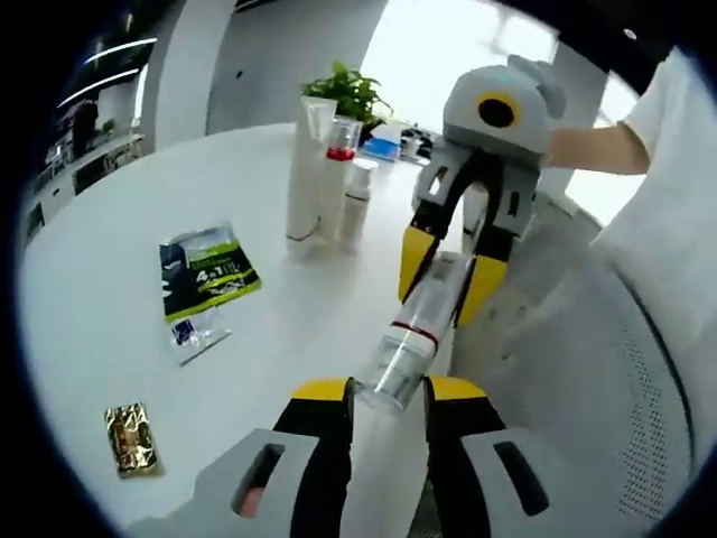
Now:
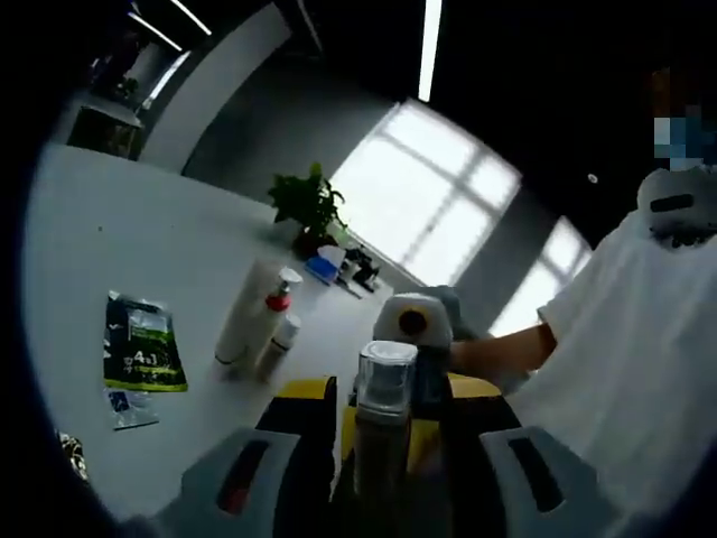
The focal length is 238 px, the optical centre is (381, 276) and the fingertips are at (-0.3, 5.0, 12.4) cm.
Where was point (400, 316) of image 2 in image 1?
[479, 104]
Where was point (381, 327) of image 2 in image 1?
[456, 114]
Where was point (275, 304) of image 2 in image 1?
[338, 155]
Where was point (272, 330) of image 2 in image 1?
[343, 184]
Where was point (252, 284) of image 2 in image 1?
[305, 133]
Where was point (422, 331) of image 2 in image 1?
[512, 123]
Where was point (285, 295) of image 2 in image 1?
[346, 144]
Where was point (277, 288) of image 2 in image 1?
[336, 137]
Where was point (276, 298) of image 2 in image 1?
[337, 150]
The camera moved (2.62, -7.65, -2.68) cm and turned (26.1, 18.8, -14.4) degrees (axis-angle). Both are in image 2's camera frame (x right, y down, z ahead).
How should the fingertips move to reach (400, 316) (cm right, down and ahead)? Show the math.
In image 1: (479, 104)
Lens distortion: too large to triangulate
Depth ~ 22.0 cm
Right of the camera = (x - centre x) * depth / focal length = (400 - 381) * 22.0 / 238 = 1.8 cm
Down from the camera = (y - centre y) * depth / focal length = (316 - 276) * 22.0 / 238 = 3.7 cm
From the fingertips = (right, down, depth) - fingertips = (1.8, 3.7, 22.0) - (-0.3, 5.0, 12.4) = (2.1, -1.3, 9.6) cm
Between the fingers? no
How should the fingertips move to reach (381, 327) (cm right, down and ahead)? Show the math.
In image 1: (456, 114)
Lens distortion: too large to triangulate
Depth ~ 22.9 cm
Right of the camera = (x - centre x) * depth / focal length = (381 - 381) * 22.9 / 238 = 0.0 cm
Down from the camera = (y - centre y) * depth / focal length = (327 - 276) * 22.9 / 238 = 4.9 cm
From the fingertips = (right, down, depth) - fingertips = (0.0, 4.9, 22.9) - (-0.3, 5.0, 12.4) = (0.3, -0.1, 10.5) cm
Between the fingers? no
